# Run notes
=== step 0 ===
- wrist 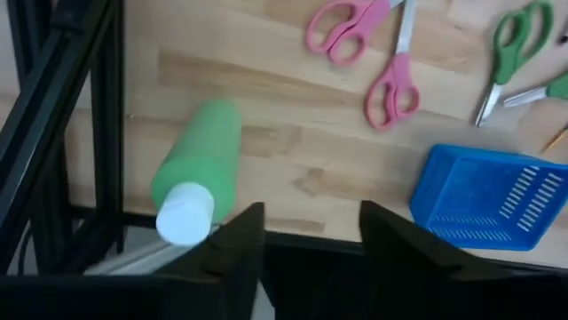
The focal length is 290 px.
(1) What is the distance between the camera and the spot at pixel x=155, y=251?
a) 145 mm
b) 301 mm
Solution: b
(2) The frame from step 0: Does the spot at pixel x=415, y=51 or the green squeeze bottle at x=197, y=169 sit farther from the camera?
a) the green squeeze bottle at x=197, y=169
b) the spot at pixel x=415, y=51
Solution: b
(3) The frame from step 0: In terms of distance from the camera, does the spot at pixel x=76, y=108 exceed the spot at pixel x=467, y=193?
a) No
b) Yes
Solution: a
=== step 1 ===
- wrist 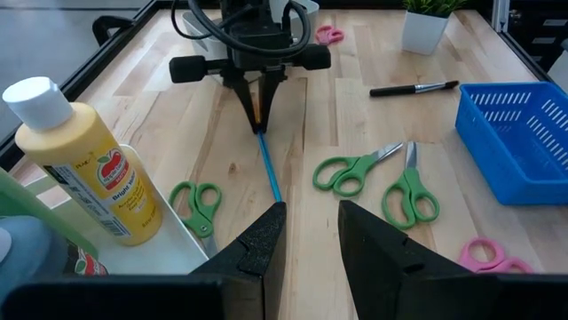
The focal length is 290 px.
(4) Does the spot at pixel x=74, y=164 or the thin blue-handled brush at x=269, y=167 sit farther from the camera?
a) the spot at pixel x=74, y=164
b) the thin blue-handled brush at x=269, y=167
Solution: b
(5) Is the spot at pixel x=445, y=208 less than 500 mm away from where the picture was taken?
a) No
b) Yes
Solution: b
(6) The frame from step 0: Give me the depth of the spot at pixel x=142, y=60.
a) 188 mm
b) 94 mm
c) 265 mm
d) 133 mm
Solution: c
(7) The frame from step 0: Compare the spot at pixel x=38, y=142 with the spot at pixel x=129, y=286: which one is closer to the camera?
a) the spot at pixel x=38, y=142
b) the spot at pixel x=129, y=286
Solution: b
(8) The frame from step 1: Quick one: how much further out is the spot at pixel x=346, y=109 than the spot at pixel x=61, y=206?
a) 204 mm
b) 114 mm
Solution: b
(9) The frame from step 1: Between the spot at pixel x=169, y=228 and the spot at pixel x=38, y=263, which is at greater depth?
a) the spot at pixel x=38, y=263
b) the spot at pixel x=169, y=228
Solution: b
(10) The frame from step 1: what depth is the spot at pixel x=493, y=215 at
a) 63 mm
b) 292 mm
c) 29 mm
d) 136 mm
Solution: b
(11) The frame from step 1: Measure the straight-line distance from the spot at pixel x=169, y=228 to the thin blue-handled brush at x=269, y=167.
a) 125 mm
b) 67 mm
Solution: a
